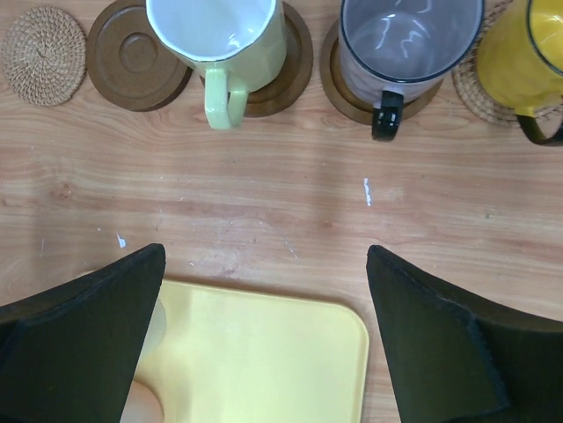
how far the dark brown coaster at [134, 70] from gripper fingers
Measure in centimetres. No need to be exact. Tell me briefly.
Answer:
28 cm in a straight line.
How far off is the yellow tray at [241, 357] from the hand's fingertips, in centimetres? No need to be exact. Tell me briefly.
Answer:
About 23 cm from the yellow tray.
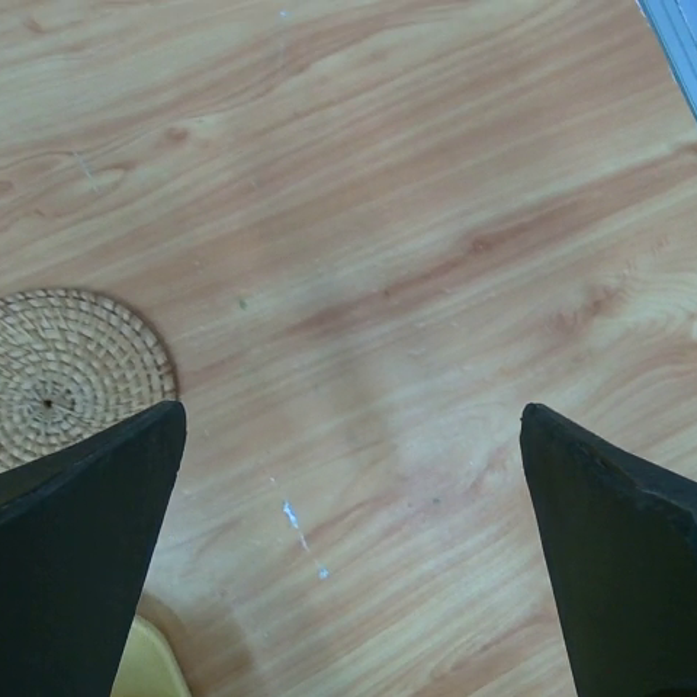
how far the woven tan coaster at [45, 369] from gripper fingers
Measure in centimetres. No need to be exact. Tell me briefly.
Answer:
18 cm in a straight line.
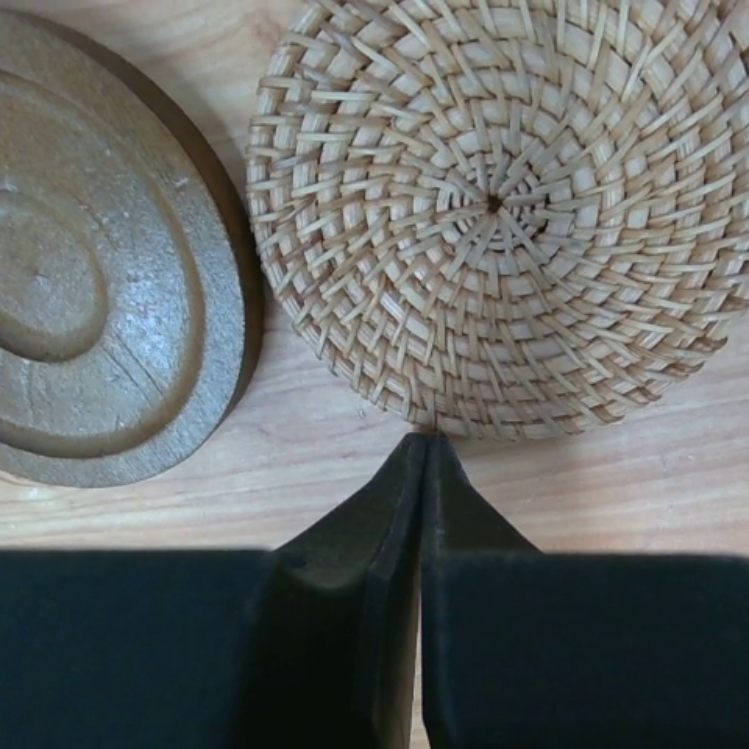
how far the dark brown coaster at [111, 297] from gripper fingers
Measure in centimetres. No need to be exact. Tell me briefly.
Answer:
8 cm in a straight line.
